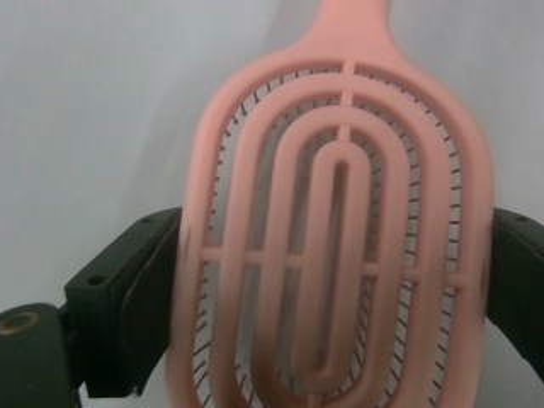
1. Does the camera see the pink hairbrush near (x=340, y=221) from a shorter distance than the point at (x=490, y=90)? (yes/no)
yes
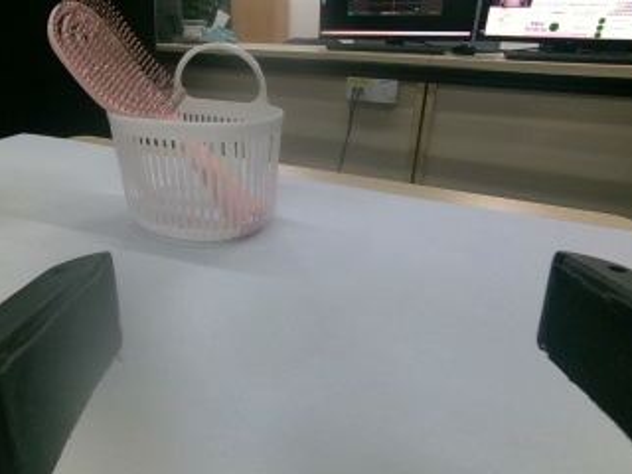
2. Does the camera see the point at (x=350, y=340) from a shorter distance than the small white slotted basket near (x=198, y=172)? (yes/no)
yes
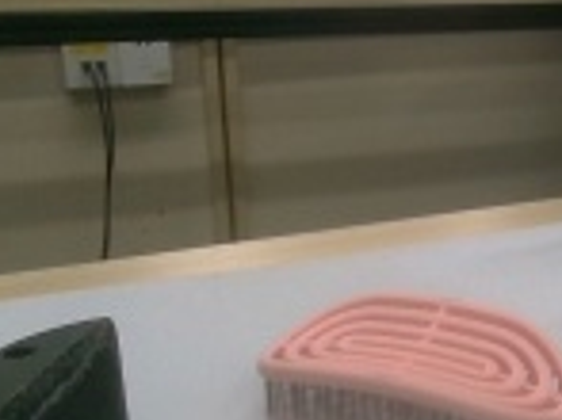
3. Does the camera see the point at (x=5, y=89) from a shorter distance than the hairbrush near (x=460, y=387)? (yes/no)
no
